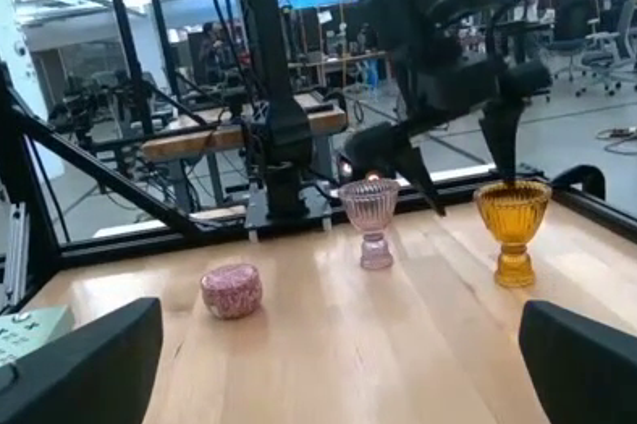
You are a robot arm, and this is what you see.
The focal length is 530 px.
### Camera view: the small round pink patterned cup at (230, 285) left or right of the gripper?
Left.

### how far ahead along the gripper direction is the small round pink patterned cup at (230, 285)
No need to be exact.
Roughly 38cm.

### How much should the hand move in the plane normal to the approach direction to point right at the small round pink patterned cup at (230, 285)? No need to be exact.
Left: 8cm and down: 18cm.

